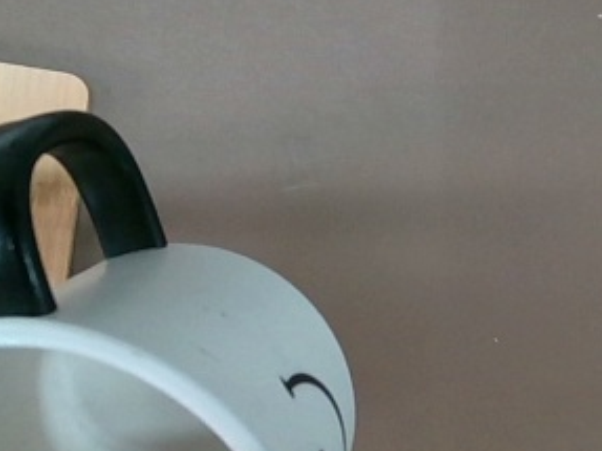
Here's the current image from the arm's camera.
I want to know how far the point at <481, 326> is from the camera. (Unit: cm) roughly 52.8cm
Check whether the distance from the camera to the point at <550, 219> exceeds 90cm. nope
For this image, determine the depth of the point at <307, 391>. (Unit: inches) roughly 6.8in
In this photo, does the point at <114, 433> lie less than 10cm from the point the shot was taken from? nope
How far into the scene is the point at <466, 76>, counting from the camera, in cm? roughly 50.5cm
